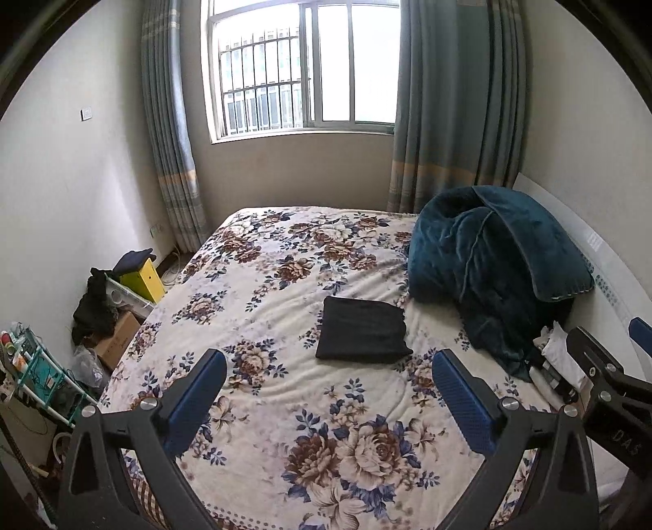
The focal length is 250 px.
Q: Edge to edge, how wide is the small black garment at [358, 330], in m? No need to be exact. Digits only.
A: 0.28
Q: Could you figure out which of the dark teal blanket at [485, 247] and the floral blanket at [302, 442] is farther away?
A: dark teal blanket
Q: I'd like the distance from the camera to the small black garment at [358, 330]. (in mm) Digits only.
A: 804
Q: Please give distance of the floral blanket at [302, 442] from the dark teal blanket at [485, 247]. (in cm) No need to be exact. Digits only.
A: 91
